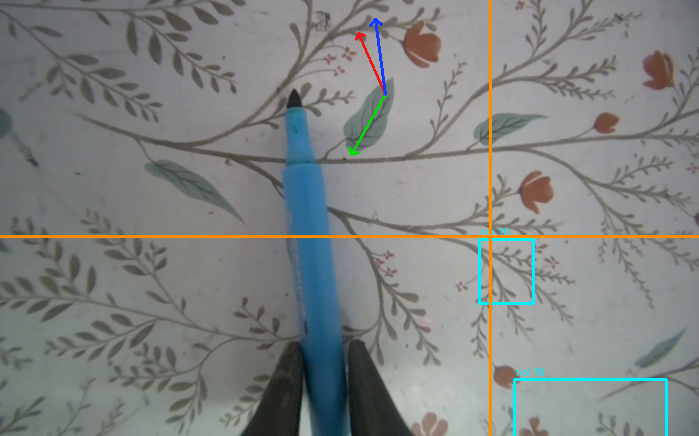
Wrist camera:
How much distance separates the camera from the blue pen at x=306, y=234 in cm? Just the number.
8.5
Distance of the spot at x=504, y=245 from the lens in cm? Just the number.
10.3
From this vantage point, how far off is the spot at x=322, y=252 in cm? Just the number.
8.6
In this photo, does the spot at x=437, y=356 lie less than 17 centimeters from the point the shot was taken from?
yes
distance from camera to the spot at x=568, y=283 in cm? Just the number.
10.5
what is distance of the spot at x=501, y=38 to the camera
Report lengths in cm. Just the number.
10.2
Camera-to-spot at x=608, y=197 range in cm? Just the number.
10.5
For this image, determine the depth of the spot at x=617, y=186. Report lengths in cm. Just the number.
10.5
